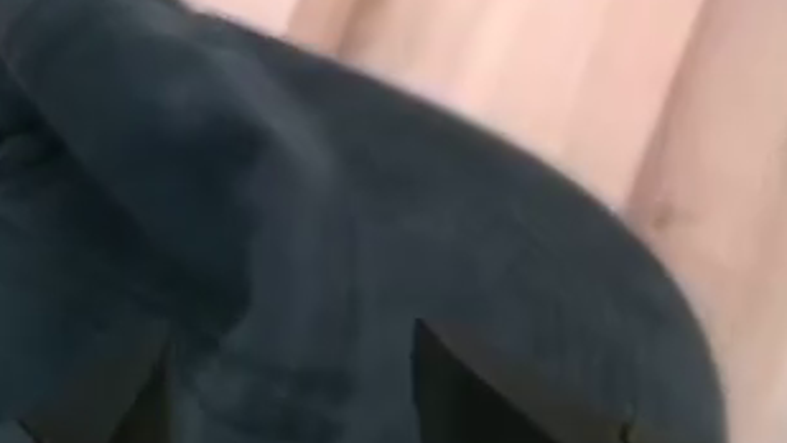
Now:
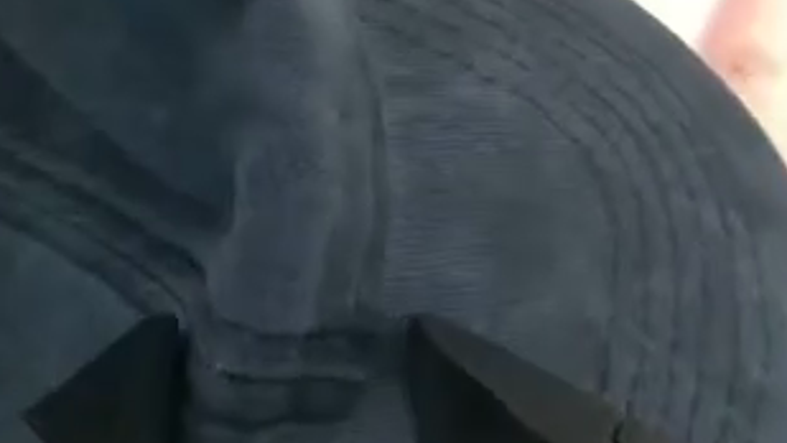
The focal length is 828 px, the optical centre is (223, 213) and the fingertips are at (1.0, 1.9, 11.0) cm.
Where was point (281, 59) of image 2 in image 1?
[279, 192]
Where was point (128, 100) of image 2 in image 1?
[183, 226]
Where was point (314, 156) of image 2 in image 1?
[304, 253]
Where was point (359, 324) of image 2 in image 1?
[338, 373]
